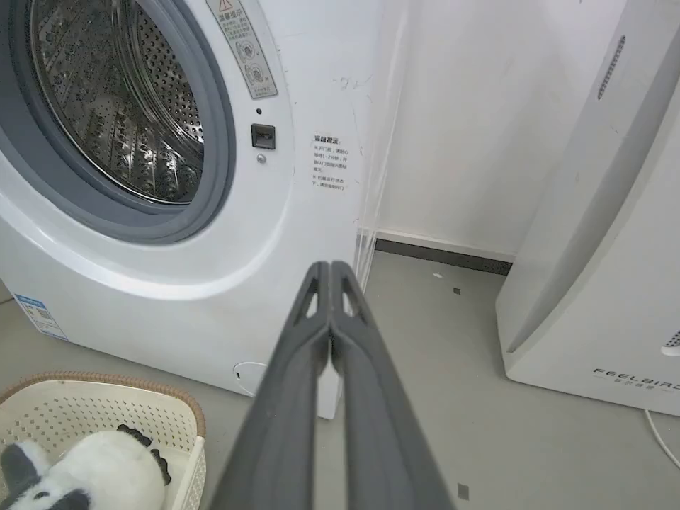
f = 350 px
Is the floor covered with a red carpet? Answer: No, the floor is smooth, plain and grey.
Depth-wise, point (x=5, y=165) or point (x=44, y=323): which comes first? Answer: point (x=5, y=165)
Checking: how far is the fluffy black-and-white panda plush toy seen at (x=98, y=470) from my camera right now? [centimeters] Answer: 38.8 centimetres
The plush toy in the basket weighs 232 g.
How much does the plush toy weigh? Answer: The plush toy weighs 232 g.
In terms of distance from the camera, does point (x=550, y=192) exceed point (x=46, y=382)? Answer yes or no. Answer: yes
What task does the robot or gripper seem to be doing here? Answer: It seems to be moving laundry-type items, such as a plush toy, between a basket and a washing machine.
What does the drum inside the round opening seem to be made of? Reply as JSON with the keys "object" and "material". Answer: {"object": "drum", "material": "metal"}
